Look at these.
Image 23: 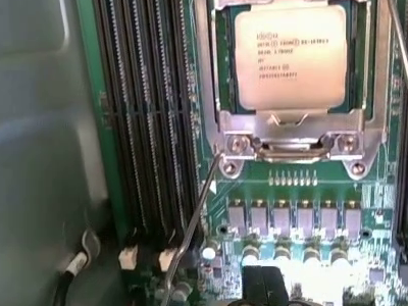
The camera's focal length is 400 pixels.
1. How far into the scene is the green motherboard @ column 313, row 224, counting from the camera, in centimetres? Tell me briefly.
Depth: 18.1 centimeters.
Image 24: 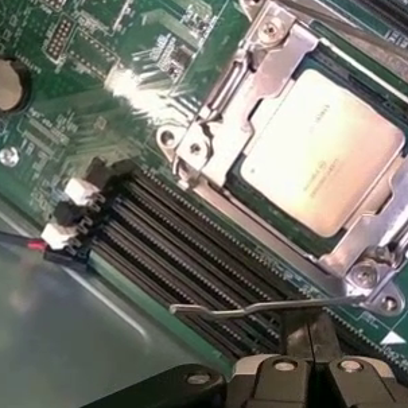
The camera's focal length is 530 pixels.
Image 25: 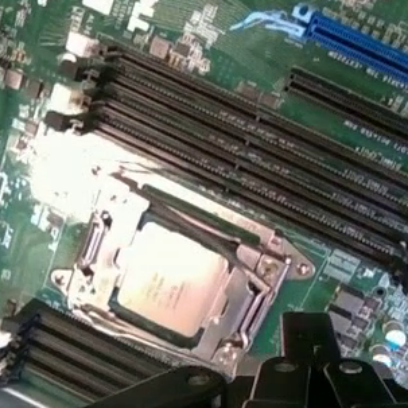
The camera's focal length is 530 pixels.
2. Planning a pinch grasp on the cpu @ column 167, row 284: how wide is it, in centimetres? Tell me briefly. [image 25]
Around 4.2 centimeters, I'd say.
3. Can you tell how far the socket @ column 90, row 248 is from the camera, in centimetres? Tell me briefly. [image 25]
Depth: 22.6 centimeters.
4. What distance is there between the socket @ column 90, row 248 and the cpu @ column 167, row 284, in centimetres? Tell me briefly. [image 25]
Somewhere around 3.7 centimeters.
